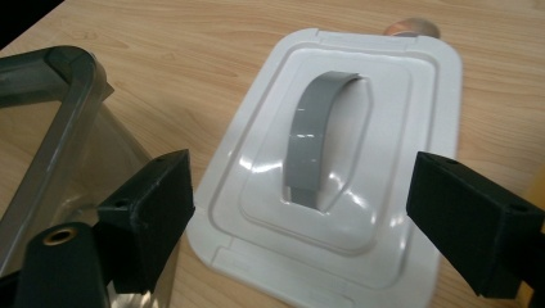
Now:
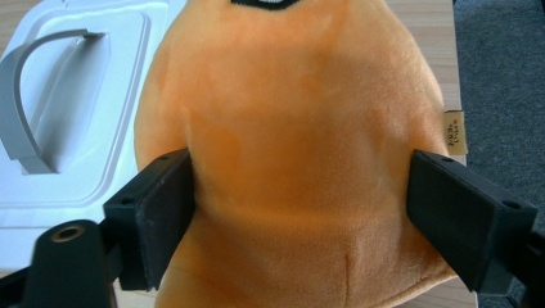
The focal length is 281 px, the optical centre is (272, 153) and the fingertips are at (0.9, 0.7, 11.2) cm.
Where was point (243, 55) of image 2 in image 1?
out of view
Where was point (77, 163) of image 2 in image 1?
[341, 207]
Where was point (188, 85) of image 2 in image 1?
out of view
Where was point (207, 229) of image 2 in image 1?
out of view
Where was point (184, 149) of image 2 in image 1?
out of view
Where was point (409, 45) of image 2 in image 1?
out of view
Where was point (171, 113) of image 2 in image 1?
out of view
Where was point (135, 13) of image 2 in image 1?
[394, 65]
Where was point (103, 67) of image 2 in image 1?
[363, 112]
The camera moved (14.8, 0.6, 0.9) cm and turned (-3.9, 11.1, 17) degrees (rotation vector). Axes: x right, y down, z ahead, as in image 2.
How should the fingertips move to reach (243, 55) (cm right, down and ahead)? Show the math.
In image 1: out of view, so can't triangulate
Depth by eye ~ 9.9 cm
Right of the camera = (x - centre x) * depth / focal length = (243 - 272) * 9.9 / 281 = -1.0 cm
Down from the camera = (y - centre y) * depth / focal length = (55 - 153) * 9.9 / 281 = -3.5 cm
From the fingertips = (right, down, depth) - fingertips = (-1.0, -3.5, 9.9) - (0.9, 0.7, 11.2) = (-1.9, -4.2, -1.3) cm
Between the fingers? no
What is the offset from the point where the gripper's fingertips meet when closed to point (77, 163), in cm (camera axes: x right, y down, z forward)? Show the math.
In image 1: (341, 207)
Lens distortion: small
With the camera's turn undone = (341, 207) rotated by (3.9, -11.1, -17) degrees = (295, 173)
Shift in x = 295 - 77 = 218 px
Pixels from centre = 295 - 272 = 23 px
Depth = (focal length * move right - pixels from centre * move ahead) / shift = (281 * 14.8 - 23 * 0.9) / 218 = (4158.8 - 20.7) / 218 = 4138.1 / 218 = 19.0 cm
Right of the camera = (x - centre x) * depth / focal length = (77 - 272) * 19.0 / 281 = -13.2 cm
Down from the camera = (y - centre y) * depth / focal length = (163 - 153) * 19.0 / 281 = 0.7 cm
From the fingertips = (right, down, depth) - fingertips = (-13.2, 0.7, 19.0) - (0.9, 0.7, 11.2) = (-14.1, 0.0, 7.8) cm
Between the fingers? no
